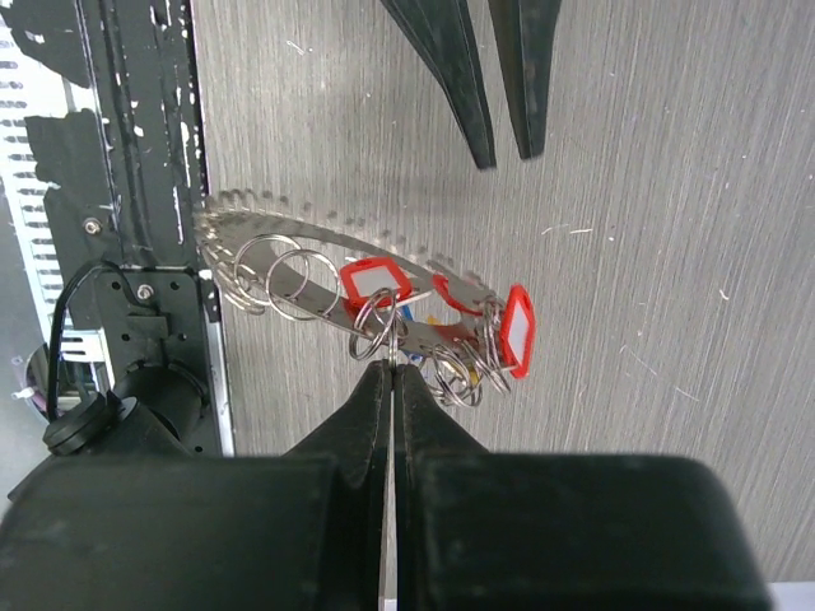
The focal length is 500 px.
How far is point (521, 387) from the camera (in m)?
0.417
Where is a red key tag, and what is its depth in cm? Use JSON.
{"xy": [363, 276], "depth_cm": 17.0}
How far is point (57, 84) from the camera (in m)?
0.305
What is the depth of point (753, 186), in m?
0.366
